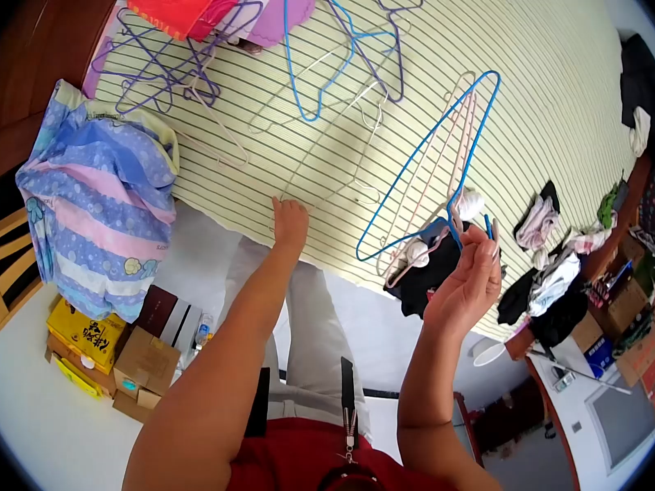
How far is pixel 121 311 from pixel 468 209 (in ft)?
3.667

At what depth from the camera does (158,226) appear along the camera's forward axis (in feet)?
2.049

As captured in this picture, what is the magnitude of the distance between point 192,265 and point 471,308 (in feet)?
3.888

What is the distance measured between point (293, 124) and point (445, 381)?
1.803ft

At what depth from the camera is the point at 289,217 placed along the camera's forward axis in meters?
0.533

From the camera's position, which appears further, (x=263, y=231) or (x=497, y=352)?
(x=497, y=352)

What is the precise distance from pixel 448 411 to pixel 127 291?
894 millimetres

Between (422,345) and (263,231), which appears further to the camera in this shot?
(263,231)

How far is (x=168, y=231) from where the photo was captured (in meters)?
0.635

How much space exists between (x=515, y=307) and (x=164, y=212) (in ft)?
4.514

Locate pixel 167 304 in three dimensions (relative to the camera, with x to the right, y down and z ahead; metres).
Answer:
(-0.845, 0.321, 1.114)

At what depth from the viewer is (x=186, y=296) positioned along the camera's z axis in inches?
47.39

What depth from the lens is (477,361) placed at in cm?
159.4

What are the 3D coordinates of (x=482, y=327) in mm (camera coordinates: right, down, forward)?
(728, 399, 977)

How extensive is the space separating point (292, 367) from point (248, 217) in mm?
385

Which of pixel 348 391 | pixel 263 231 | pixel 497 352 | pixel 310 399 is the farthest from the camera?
pixel 497 352

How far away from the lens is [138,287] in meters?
0.652

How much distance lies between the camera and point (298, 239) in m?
0.517

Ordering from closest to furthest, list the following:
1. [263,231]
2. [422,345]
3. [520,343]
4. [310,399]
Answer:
[422,345] < [310,399] < [263,231] < [520,343]

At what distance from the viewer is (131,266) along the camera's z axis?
1.854 ft

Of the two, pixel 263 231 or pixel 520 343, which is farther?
pixel 520 343

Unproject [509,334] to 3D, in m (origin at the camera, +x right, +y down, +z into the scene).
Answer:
(1.004, 0.514, 1.064)

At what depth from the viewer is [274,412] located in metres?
0.361
